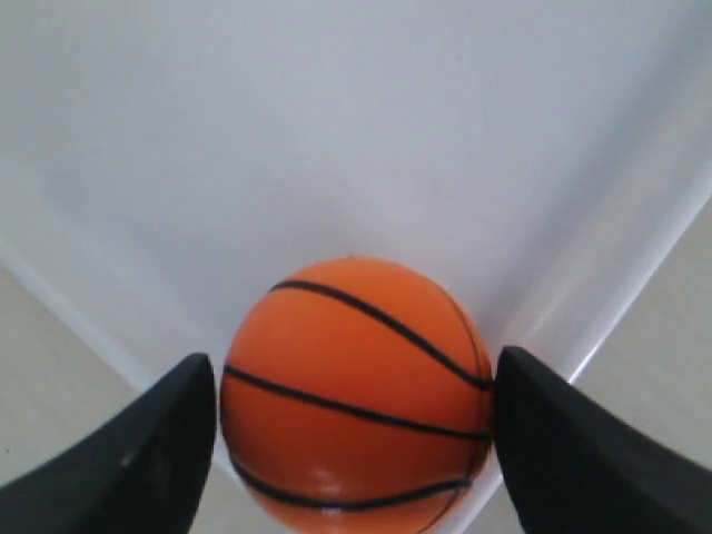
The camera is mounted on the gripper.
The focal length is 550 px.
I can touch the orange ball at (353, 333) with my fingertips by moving 2mm left, 23mm up and 11mm back.
